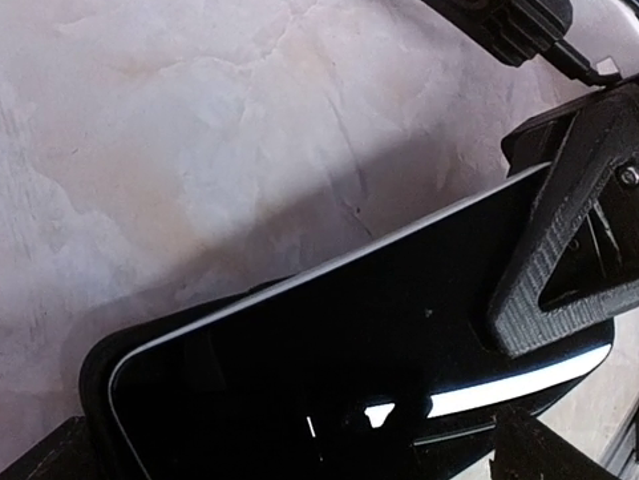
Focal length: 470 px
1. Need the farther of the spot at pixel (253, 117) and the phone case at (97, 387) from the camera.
The spot at pixel (253, 117).
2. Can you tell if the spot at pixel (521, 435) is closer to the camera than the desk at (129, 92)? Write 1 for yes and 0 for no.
1
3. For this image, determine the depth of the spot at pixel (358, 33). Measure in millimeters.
169 millimeters.
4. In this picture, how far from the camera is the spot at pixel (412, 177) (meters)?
0.173 meters.
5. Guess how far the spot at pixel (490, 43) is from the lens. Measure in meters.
0.143 meters.
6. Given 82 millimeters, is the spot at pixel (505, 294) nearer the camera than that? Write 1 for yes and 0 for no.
0
